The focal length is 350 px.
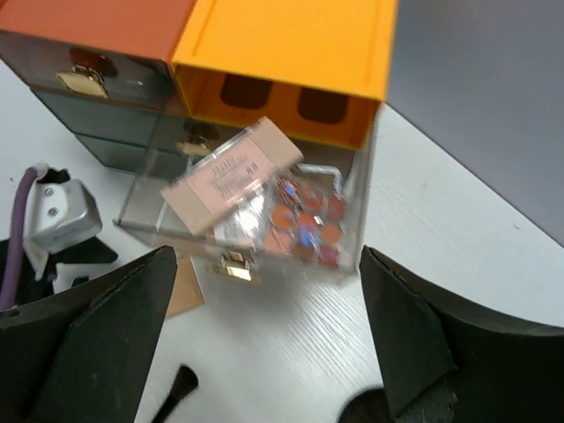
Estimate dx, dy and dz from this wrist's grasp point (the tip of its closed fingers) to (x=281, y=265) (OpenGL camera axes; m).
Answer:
(0.006, -0.019, -0.099)

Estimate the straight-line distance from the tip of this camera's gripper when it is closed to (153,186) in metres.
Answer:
0.151

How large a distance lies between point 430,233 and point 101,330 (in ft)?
1.462

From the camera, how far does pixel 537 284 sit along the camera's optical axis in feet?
1.442

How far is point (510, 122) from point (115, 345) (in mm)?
465

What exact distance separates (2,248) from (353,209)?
10.85 inches

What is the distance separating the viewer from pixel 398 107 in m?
0.527

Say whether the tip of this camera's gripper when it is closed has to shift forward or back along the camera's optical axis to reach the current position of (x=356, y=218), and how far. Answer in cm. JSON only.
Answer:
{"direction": "forward", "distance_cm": 10.6}

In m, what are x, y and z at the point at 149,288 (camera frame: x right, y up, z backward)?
(-0.047, -0.025, -0.122)

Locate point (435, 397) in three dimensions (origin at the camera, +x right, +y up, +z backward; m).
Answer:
(0.035, -0.042, -0.079)

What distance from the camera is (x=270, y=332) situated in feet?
1.350

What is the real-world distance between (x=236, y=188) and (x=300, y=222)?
0.054 m

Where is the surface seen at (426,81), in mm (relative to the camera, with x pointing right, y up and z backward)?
(193, 180, -456)

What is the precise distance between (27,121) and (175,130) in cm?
36.2

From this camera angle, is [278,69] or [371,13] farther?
[371,13]

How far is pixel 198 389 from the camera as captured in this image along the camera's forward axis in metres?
0.387

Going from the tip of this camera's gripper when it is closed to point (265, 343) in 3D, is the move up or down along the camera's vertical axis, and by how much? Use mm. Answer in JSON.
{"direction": "down", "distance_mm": 133}

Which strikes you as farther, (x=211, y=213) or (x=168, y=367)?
(x=168, y=367)

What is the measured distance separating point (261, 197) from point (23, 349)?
0.208m

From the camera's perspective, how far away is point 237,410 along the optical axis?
0.380 meters

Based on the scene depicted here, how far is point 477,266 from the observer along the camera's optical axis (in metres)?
0.446

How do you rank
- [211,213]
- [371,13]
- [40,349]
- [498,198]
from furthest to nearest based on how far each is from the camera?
1. [498,198]
2. [371,13]
3. [211,213]
4. [40,349]

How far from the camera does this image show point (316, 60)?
262 mm

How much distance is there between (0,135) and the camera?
0.500 meters

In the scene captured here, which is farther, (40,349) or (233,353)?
(233,353)

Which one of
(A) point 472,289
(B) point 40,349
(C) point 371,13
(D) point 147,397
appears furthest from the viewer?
(A) point 472,289

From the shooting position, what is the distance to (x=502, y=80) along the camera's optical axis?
1.241 ft
